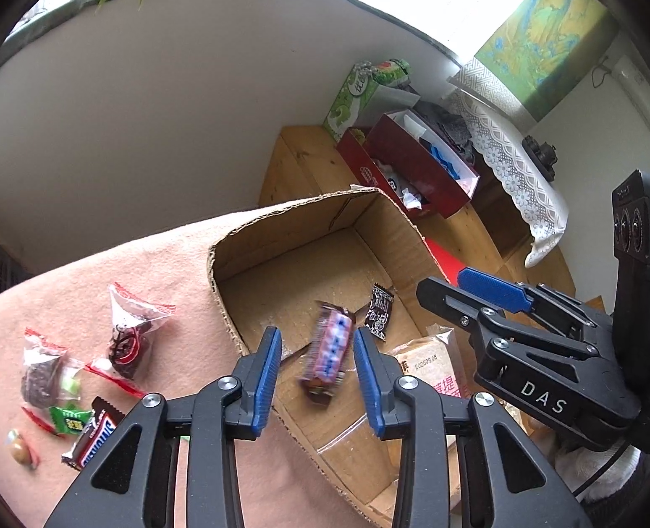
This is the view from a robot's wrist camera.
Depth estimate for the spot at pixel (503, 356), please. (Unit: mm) 73 millimetres.
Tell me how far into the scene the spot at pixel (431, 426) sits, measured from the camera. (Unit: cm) 5.7 centimetres.
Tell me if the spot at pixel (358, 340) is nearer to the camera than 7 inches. Yes.
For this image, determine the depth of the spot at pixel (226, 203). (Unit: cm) 89.7 centimetres.
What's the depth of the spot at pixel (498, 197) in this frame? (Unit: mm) 1064 millimetres.
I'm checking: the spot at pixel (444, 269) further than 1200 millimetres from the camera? No.
